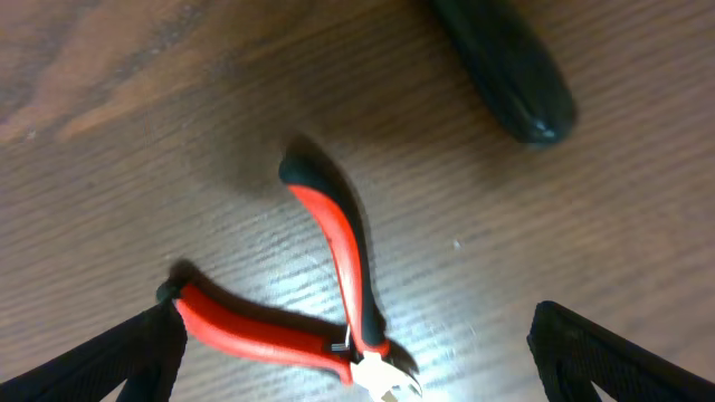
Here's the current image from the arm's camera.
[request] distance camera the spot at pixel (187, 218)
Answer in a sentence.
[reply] Along the camera's viewing axis, the spot at pixel (187, 218) is 14.0 centimeters out.
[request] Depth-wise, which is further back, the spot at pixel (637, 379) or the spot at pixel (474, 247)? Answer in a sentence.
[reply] Depth comparison of the spot at pixel (637, 379) and the spot at pixel (474, 247): the farther is the spot at pixel (474, 247).
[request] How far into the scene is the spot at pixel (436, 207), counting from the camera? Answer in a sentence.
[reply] The distance between the lens and the spot at pixel (436, 207) is 13.3 centimeters.
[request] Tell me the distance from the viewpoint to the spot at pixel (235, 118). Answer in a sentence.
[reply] The spot at pixel (235, 118) sits 13.0 centimeters from the camera.
